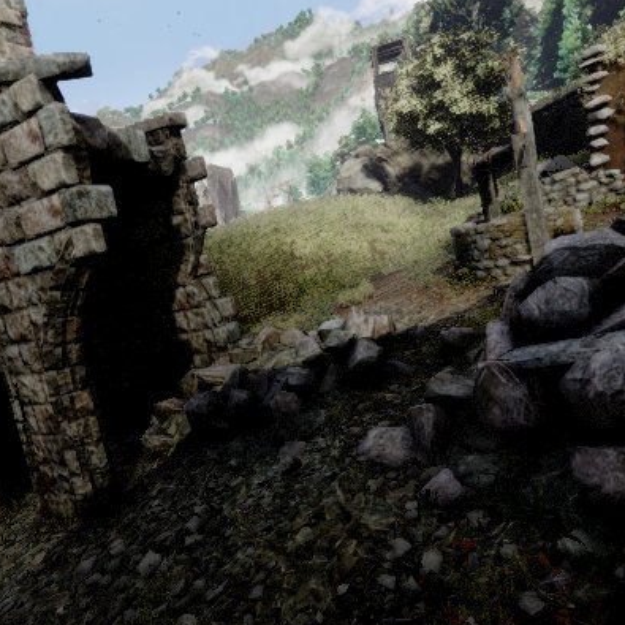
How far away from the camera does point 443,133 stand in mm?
24373

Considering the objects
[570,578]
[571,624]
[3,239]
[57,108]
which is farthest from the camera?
[3,239]

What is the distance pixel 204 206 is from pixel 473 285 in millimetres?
4742

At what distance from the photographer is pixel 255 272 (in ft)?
52.1

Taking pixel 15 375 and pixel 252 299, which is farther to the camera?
pixel 252 299

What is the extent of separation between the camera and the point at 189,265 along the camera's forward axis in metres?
8.73

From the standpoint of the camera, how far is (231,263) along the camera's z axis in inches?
652

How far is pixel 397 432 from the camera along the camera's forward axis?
5.14 m

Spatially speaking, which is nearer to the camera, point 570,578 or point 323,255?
point 570,578

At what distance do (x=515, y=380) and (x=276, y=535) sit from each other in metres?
2.40

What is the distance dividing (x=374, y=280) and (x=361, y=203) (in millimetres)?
6532

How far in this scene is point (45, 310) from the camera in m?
5.62

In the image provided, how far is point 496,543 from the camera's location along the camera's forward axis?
367 centimetres

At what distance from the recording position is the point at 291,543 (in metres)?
4.35

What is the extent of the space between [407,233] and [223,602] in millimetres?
13895

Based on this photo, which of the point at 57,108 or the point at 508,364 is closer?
the point at 508,364

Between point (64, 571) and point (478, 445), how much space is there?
441 centimetres

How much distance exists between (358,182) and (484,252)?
28239 millimetres

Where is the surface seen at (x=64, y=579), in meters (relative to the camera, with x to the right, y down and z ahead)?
(-2.59, 2.77, 5.09)

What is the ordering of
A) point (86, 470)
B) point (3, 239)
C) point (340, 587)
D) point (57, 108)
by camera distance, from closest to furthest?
point (340, 587), point (57, 108), point (3, 239), point (86, 470)

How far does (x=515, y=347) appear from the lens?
5.15 m

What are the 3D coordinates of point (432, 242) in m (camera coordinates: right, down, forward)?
(3.22, -1.95, 14.39)

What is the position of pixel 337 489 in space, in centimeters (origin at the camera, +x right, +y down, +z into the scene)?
(20, 163, 483)
